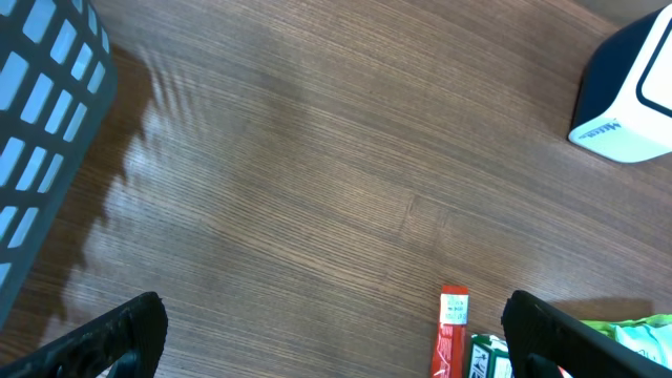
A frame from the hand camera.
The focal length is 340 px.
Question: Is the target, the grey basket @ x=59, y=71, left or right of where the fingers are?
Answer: Left

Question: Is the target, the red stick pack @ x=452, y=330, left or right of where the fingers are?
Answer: Right

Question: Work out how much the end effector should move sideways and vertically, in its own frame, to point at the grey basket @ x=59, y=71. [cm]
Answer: 15.8cm to the left, then 4.8cm up

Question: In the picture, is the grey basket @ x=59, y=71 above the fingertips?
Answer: Yes

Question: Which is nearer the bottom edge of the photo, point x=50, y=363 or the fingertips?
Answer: Point x=50, y=363

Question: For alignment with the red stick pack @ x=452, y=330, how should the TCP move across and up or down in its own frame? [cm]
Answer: 10.5cm to the right, then 17.6cm down

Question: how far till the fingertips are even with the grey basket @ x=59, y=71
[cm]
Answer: 13.1cm

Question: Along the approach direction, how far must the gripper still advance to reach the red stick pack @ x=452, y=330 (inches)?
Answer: 5.9in

